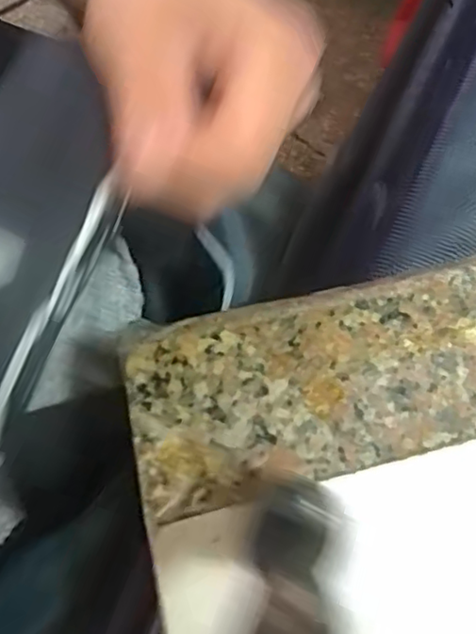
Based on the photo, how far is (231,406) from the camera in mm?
225

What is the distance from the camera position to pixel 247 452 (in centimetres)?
22.5

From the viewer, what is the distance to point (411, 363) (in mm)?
217

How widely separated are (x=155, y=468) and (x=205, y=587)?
0.040 m

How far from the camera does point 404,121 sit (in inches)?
12.31

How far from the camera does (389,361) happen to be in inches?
8.58

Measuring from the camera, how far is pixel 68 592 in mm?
375

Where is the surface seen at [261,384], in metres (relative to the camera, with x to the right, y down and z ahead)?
(0.011, 0.021, 0.224)

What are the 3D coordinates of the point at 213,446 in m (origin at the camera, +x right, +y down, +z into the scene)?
(-0.006, 0.040, 0.226)

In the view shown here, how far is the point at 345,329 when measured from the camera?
0.219m

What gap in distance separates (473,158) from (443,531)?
138 mm

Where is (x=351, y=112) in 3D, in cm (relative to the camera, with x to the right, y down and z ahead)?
(19.1, -34.0, 92.4)

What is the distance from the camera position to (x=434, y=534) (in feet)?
0.711

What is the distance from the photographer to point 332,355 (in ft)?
0.722
